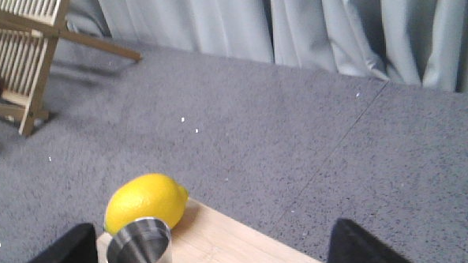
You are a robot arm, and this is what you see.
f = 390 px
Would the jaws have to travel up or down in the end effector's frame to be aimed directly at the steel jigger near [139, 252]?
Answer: Shift down.
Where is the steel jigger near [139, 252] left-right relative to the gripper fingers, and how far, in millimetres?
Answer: Maybe 57 millimetres to the left.
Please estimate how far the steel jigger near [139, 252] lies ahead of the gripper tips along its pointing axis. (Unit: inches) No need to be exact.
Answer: Approximately 6 inches.
